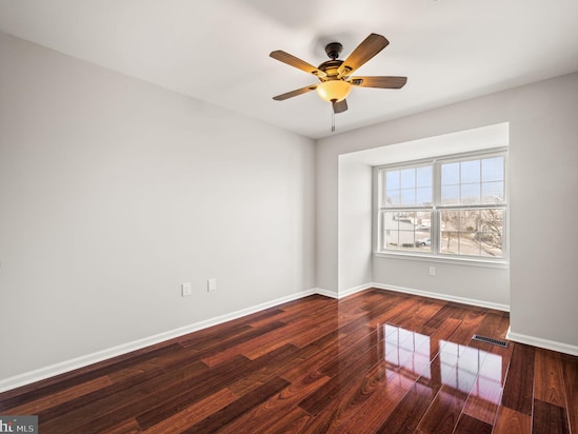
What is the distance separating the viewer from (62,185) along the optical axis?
238 centimetres

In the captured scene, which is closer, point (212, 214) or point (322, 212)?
point (212, 214)

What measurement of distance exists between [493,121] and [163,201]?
3.49m

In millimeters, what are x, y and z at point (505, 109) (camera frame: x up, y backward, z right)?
(1104, -2818, 2223)

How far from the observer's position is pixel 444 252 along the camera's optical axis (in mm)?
4279

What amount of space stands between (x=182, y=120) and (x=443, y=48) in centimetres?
251

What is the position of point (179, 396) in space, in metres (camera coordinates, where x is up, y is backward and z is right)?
(-1.24, -2.03, -0.75)

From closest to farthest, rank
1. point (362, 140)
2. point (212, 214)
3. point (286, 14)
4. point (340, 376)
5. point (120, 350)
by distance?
1. point (286, 14)
2. point (340, 376)
3. point (120, 350)
4. point (212, 214)
5. point (362, 140)

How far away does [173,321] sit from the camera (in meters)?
3.00

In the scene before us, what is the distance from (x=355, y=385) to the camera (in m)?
2.09

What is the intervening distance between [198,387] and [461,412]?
1.78 m

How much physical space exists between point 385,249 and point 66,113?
15.0 ft

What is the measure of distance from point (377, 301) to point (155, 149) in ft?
11.3

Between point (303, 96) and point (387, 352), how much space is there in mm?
2679

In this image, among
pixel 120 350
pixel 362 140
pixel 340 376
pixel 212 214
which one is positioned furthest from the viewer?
pixel 362 140

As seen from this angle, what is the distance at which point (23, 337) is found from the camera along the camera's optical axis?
221 cm

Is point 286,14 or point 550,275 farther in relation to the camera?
point 550,275

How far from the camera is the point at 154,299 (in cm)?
288

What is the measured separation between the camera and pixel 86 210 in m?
2.49

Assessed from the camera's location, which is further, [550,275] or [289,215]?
[289,215]

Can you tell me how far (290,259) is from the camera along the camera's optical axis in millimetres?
4227

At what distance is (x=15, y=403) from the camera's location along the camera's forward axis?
197cm

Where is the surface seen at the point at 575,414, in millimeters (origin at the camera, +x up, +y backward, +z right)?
(-1235, -1718, 1795)
